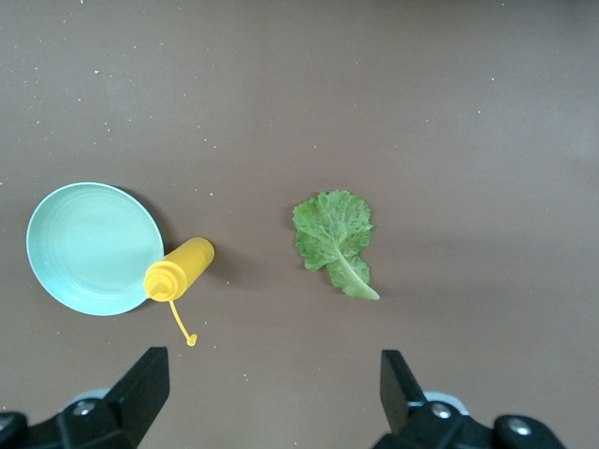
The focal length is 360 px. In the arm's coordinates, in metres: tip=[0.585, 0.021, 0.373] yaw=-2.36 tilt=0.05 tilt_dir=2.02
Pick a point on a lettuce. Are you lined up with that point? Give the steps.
Lettuce: at (331, 222)
Where the gripper would land: (295, 227)
Error right in the picture ≈ 0.051 m
Error up in the picture ≈ 0.007 m
Picture right, in the arm's axes = (cos(yaw), sin(yaw)) = (cos(-2.36), sin(-2.36)) = (-0.710, -0.704)
Picture up, in the arm's axes = (-sin(yaw), cos(yaw)) = (0.704, -0.710)
Move = error right * picture right + error up * picture up = 0.051 * (-0.710, -0.704) + 0.007 * (0.704, -0.710) = (-0.031, -0.041) m
Goal = tip + move = (0.585, 0.021) + (-0.031, -0.041) = (0.554, -0.020) m
Length of the move = sqrt((-0.031)^2 + (-0.041)^2) = 0.051 m
Lined up (within 0.02 m)? 0.051 >= 0.02, so no
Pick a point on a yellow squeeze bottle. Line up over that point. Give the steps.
Yellow squeeze bottle: at (173, 273)
Where the gripper would land: (295, 227)
Error right in the picture ≈ -0.131 m
Error up in the picture ≈ -0.027 m
Picture right, in the arm's axes = (cos(yaw), sin(yaw)) = (cos(-2.36), sin(-2.36)) = (-0.710, -0.704)
Picture up, in the arm's axes = (-sin(yaw), cos(yaw)) = (0.704, -0.710)
Move = error right * picture right + error up * picture up = -0.131 * (-0.710, -0.704) + (-0.027) * (0.704, -0.710) = (0.074, 0.111) m
Goal = tip + move = (0.585, 0.021) + (0.074, 0.111) = (0.659, 0.132) m
Length of the move = sqrt(0.074^2 + 0.111^2) = 0.133 m
Already lined up (within 0.02 m)? 0.133 >= 0.02, so no
